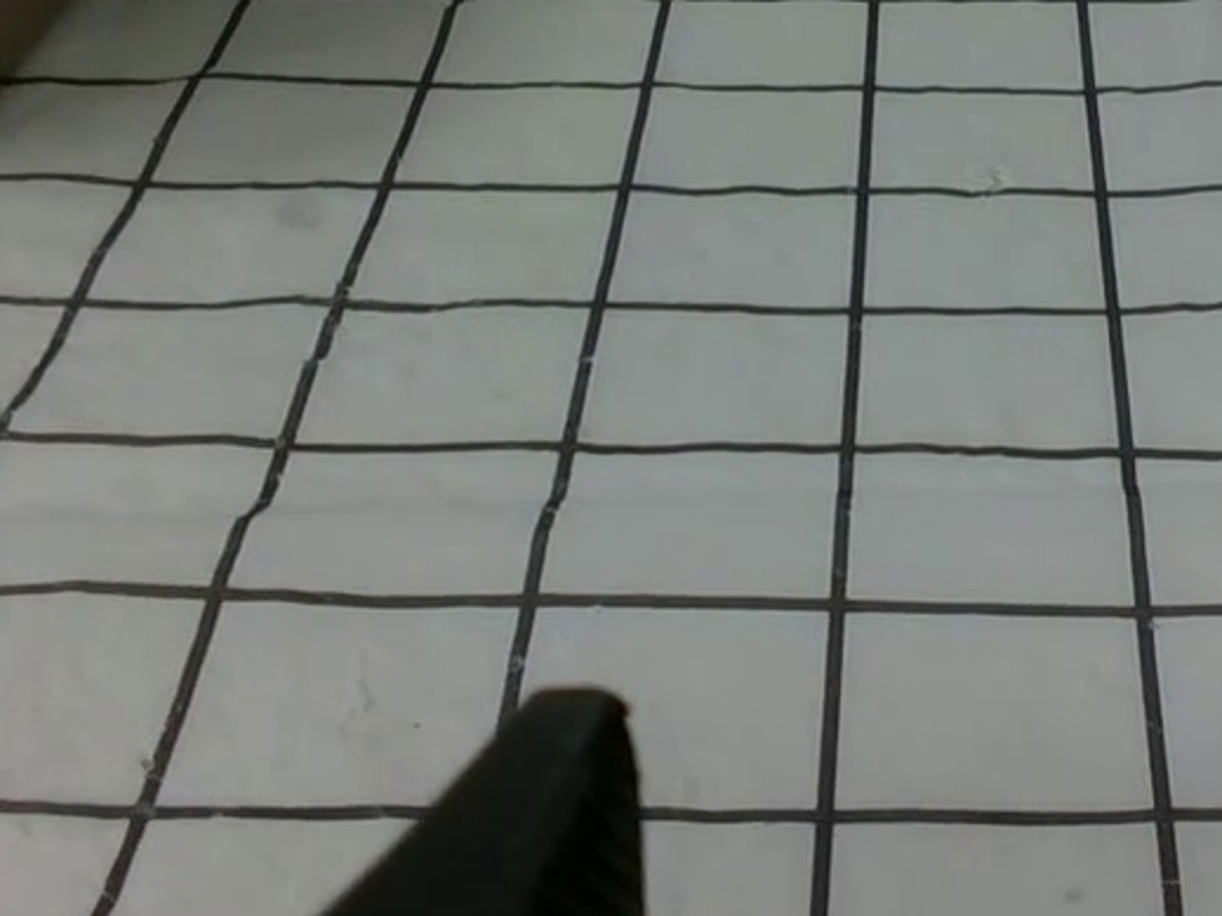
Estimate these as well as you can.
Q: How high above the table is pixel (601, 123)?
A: 0 mm
